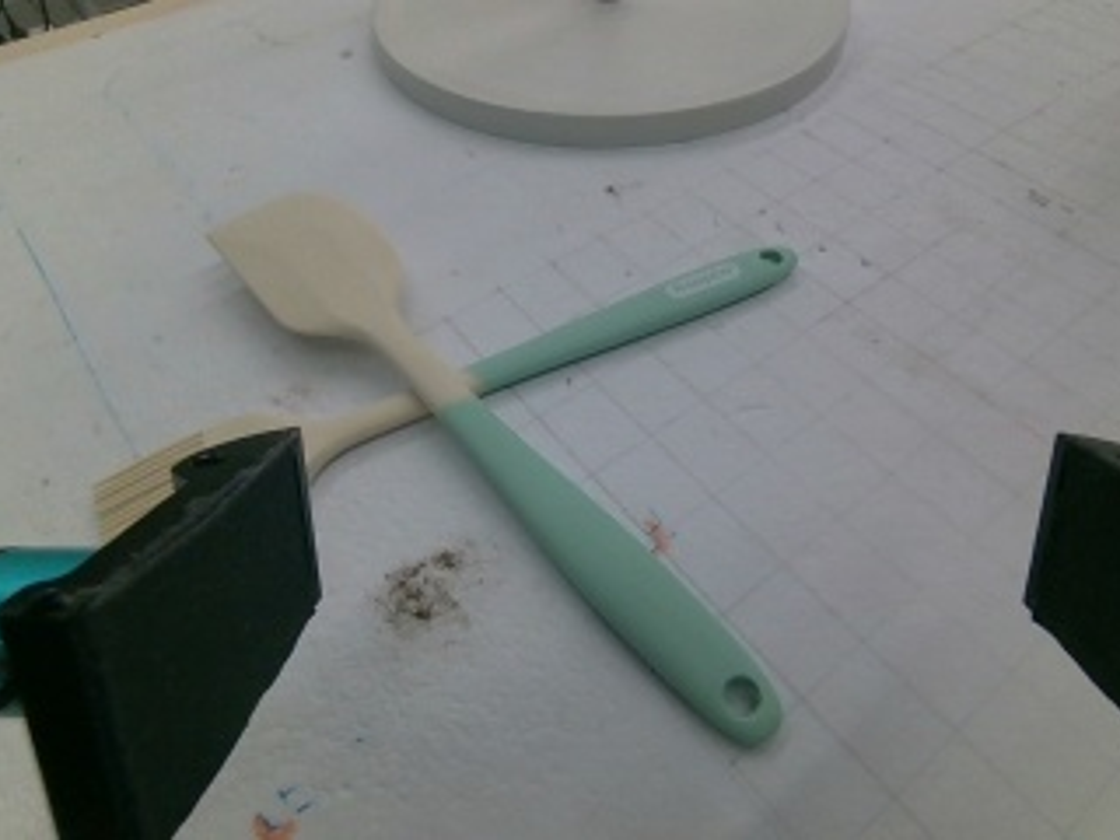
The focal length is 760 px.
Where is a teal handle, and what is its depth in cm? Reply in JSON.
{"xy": [652, 610], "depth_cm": 16.1}
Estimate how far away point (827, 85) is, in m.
0.305
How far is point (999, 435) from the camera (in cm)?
19.6
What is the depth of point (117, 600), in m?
0.057
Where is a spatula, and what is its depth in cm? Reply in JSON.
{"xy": [309, 253], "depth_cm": 22.1}
